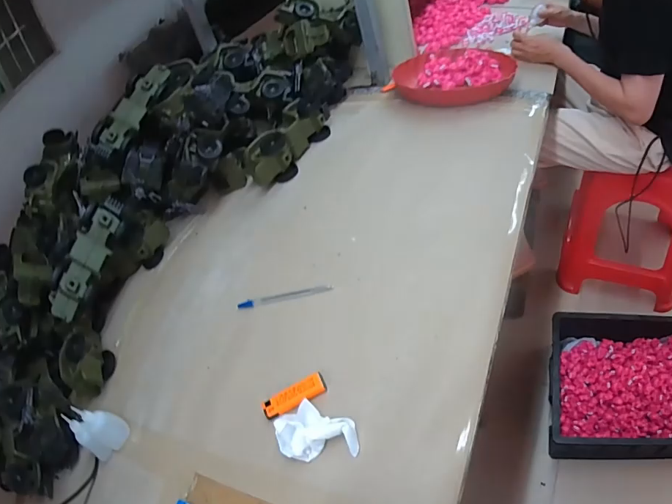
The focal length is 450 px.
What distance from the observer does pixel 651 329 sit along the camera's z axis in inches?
39.98

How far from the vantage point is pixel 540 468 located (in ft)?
3.195

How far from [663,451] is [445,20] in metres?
1.279

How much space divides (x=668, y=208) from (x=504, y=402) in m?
0.695

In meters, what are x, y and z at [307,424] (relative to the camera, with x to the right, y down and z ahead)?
(-0.038, 0.184, 0.469)

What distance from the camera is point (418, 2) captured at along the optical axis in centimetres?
117.1

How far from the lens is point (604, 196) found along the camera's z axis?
0.976 meters

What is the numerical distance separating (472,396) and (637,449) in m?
0.748

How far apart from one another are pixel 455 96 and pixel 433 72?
0.394ft

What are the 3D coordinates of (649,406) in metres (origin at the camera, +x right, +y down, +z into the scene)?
(0.776, 0.377, 0.879)

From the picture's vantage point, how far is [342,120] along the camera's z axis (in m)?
0.886

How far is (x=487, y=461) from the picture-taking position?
102.6 centimetres

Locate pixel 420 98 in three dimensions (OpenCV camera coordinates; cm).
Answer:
(14.9, -30.8, 85.2)

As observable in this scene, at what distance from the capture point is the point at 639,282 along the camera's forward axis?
1.099 meters

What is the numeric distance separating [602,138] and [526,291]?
2.122 feet

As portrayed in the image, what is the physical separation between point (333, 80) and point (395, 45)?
179mm

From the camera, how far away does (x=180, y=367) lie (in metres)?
0.603

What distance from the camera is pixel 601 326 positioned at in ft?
3.582
